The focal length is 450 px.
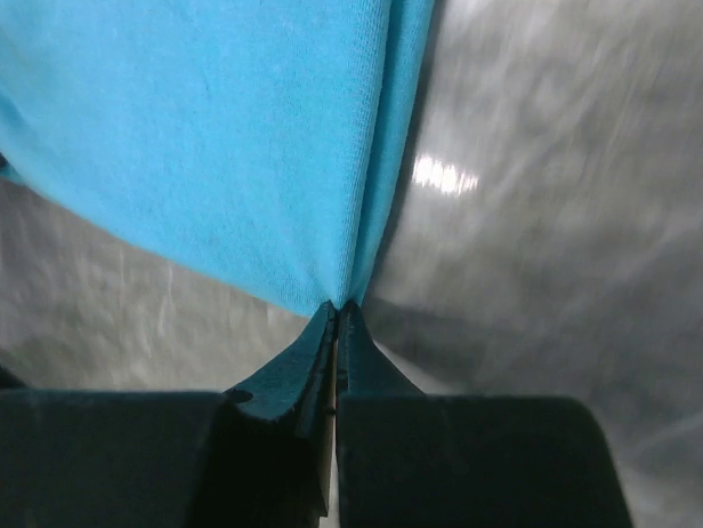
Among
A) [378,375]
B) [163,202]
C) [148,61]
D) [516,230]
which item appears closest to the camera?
[378,375]

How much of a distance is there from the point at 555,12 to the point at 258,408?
0.098 m

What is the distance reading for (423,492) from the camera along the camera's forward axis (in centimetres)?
3.0

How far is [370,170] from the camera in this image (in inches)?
4.77

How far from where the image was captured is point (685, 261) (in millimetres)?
97

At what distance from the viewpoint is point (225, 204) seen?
15.2cm

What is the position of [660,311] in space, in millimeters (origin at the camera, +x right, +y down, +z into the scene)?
(72, 11, 104)

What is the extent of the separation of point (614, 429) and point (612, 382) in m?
0.015

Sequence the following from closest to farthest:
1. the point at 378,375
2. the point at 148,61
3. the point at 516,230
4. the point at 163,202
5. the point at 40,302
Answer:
the point at 378,375 → the point at 516,230 → the point at 148,61 → the point at 163,202 → the point at 40,302

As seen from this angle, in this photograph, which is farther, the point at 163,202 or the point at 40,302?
the point at 40,302

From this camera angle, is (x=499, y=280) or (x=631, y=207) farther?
(x=499, y=280)

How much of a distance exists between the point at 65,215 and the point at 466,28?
213mm

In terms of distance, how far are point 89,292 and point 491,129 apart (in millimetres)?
227

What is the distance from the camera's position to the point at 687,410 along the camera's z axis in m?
0.109

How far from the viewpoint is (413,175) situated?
0.401 feet

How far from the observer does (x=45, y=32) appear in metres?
0.165

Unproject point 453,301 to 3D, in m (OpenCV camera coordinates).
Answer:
(0.030, 0.011, 0.131)

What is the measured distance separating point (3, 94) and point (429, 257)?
203 millimetres

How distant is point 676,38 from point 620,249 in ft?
0.145

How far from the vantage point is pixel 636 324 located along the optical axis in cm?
10.7

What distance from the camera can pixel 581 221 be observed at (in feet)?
0.345

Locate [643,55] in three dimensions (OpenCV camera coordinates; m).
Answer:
(0.058, -0.042, 0.088)

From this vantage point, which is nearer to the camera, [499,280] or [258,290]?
[499,280]
